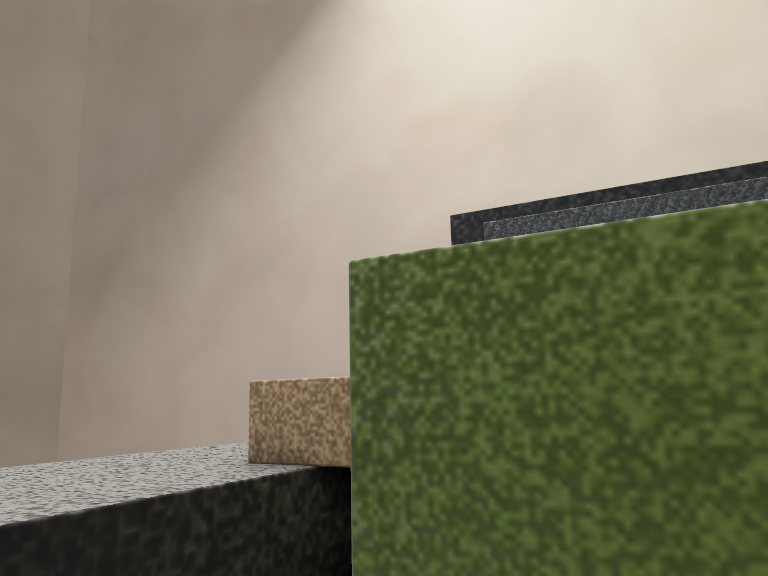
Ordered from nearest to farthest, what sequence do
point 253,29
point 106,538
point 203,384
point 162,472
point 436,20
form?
point 106,538 < point 162,472 < point 436,20 < point 203,384 < point 253,29

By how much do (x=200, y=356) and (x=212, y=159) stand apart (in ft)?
2.072

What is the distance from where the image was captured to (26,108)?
91.54 inches

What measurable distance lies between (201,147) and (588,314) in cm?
194.9

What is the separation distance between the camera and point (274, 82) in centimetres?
185.4

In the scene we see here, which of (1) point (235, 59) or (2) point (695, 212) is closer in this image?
(2) point (695, 212)

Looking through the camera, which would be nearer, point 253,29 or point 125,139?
point 253,29

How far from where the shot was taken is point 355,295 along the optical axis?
0.781ft

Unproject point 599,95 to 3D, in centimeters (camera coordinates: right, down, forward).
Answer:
(49.1, -43.8, 136.6)

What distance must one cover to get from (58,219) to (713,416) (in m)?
2.641

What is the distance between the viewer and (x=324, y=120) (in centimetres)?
173.7

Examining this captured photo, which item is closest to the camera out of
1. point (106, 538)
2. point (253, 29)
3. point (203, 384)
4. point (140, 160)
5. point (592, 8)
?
point (106, 538)

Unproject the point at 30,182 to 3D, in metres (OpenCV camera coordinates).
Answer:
(-1.360, -0.406, 2.308)

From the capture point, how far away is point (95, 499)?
0.941 ft

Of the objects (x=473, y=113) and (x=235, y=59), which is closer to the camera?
(x=473, y=113)

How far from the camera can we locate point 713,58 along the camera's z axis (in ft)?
4.141

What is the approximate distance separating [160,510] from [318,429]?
0.445ft

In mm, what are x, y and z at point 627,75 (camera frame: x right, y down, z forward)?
(545, -476, 1342)

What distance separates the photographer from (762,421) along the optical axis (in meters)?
0.168

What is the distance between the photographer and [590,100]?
1374mm

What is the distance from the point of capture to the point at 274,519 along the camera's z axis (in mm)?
368

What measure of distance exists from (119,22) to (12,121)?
21.73 inches

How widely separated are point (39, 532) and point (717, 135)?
1.357 metres
